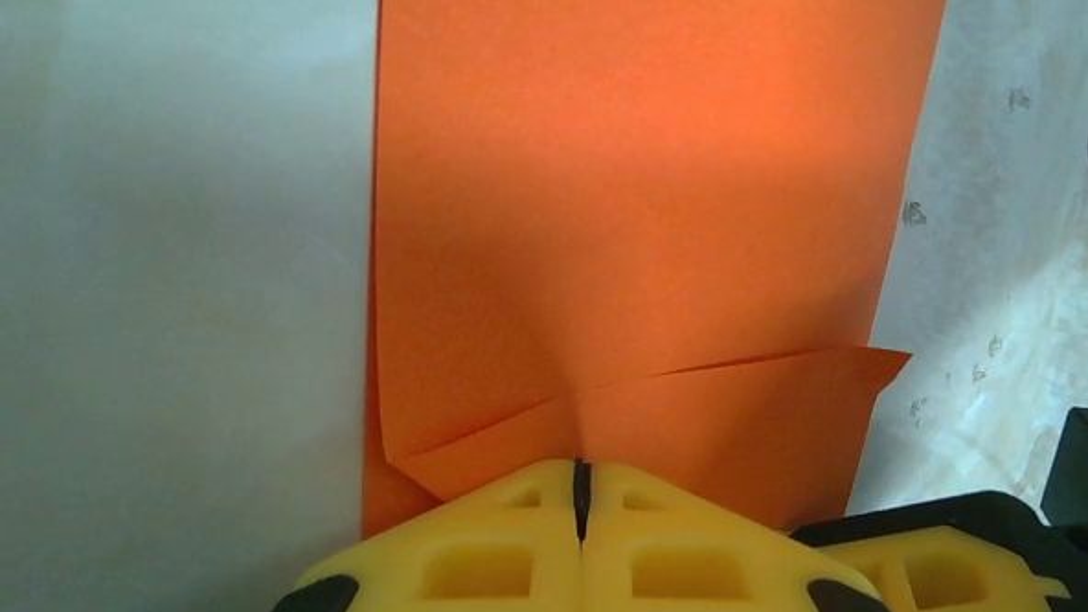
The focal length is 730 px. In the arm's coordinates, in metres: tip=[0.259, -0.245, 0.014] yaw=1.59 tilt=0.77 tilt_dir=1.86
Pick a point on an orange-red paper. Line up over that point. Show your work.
Orange-red paper: at (664, 6)
Where the gripper would land: (566, 491)
Gap right in the picture ≈ 0.013 m
Gap up in the picture ≈ 0.062 m
Picture right, in the arm's axes = (cos(yaw), sin(yaw)) = (cos(1.59), sin(1.59)) = (-0.019, 1.000)
Picture up, in the arm's axes = (-sin(yaw), cos(yaw)) = (-1.000, -0.019)
Move = gap right * picture right + gap up * picture up = 0.013 * (-0.019, 1.000) + 0.062 * (-1.000, -0.019) = (-0.062, 0.012) m
New position = tip + move = (0.259, -0.245) + (-0.062, 0.012) = (0.197, -0.233) m
Distance to move = sqrt((-0.062)^2 + 0.012^2) = 0.063 m
Already lined up (within 0.02 m)? 0.063 >= 0.02, so no
